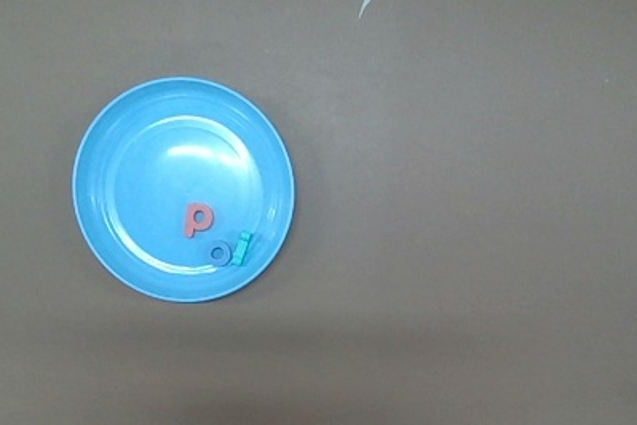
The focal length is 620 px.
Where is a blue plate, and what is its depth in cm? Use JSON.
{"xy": [184, 186], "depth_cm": 57.0}
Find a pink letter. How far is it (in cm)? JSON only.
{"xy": [193, 224], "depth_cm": 57.3}
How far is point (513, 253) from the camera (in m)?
0.588
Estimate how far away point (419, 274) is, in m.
0.590
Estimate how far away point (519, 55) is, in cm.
56.0
